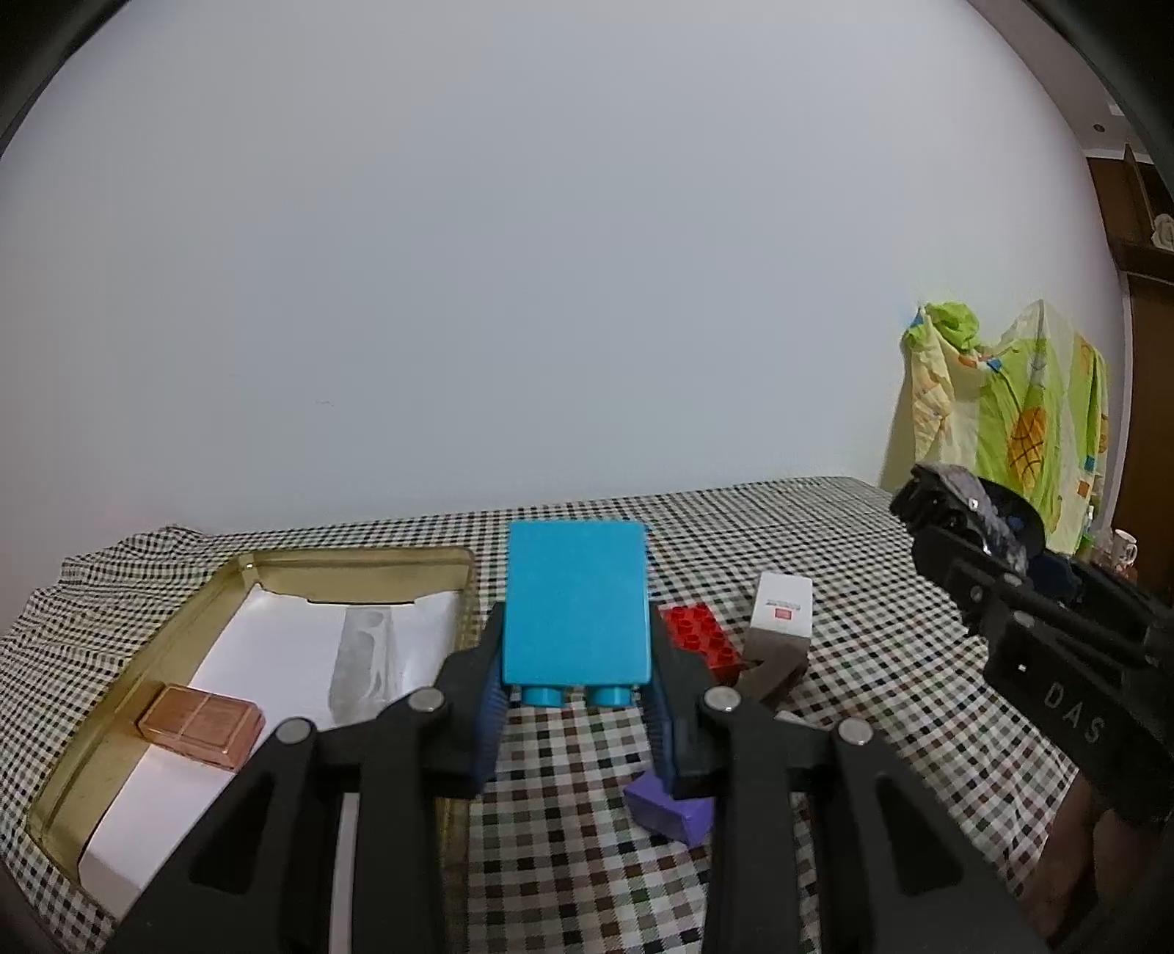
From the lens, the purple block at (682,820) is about 4.3 in away.
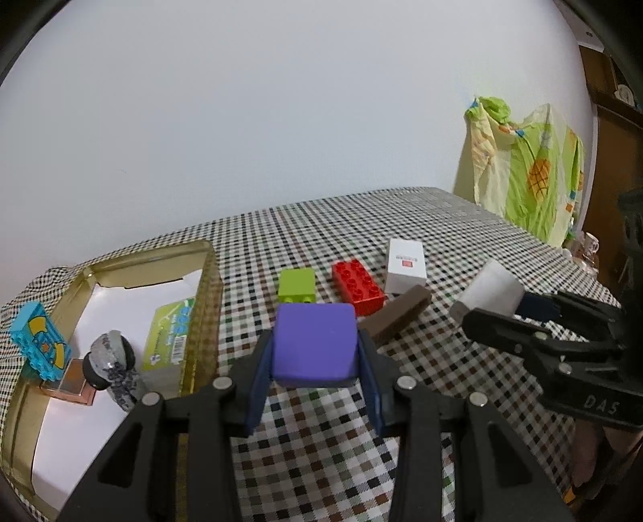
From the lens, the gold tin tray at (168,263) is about 8.6 in away.
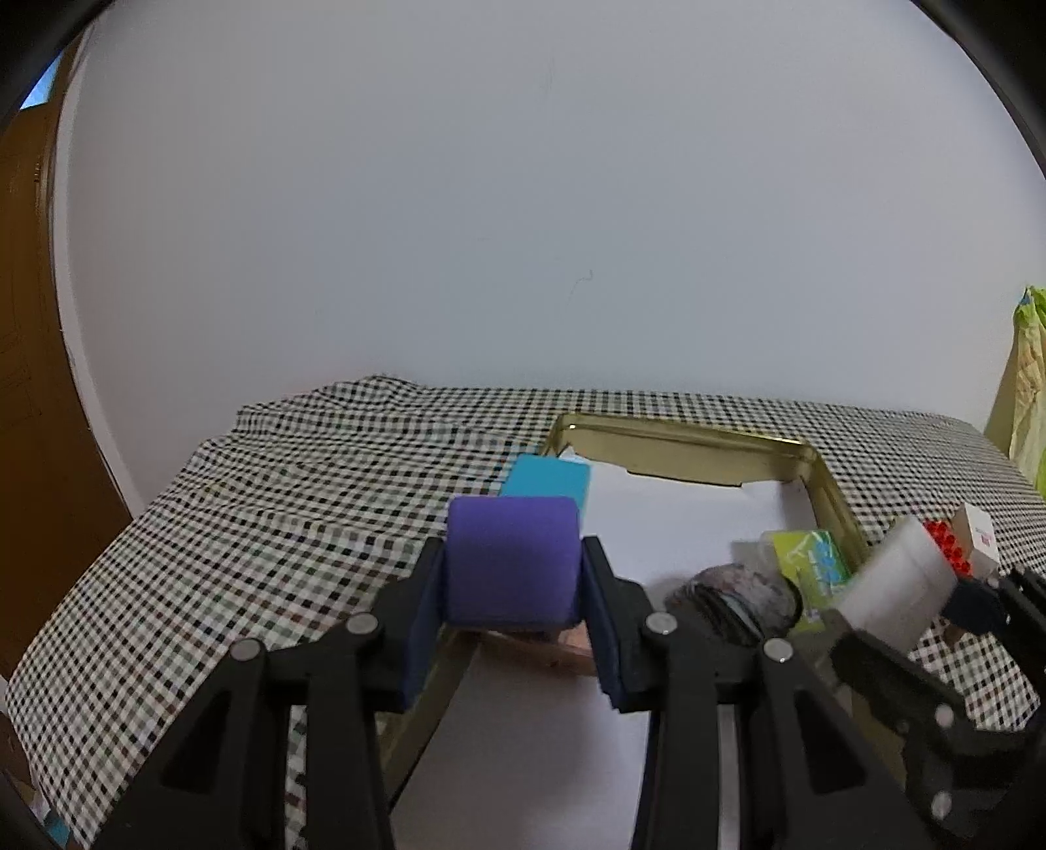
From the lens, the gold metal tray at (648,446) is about 9.7 in away.
